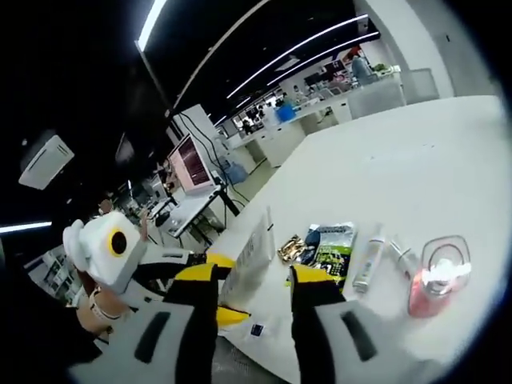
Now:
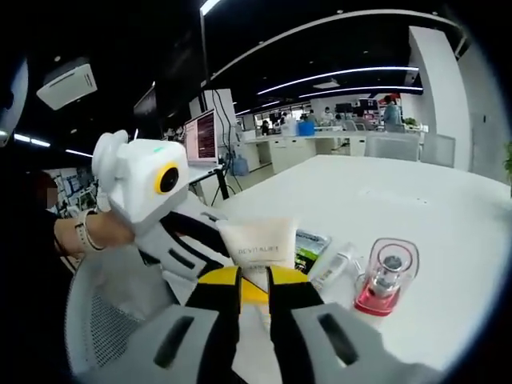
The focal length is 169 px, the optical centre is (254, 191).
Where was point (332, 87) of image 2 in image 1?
[294, 64]
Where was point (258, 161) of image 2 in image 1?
[252, 161]
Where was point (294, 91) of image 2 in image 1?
[260, 82]
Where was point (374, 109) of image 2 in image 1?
[341, 69]
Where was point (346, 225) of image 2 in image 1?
[367, 202]
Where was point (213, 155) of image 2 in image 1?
[207, 179]
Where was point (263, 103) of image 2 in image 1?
[236, 104]
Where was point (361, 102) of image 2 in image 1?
[326, 67]
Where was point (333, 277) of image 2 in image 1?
[374, 268]
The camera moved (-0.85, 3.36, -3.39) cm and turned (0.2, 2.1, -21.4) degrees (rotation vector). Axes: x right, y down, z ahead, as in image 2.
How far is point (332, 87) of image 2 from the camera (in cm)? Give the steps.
Same point in image 1: (294, 64)
Lens distortion: too large to triangulate
Estimated depth ≈ 455.2 cm
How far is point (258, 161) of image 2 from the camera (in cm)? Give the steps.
Same point in image 1: (252, 161)
Lens distortion: small
Corrected for the turn = (252, 161) rotated by (-0.2, -2.1, 21.4) degrees = (257, 162)
Disparity in x = 257 - 258 = -1 px, too small to triangulate
Estimated depth ≈ 405.2 cm
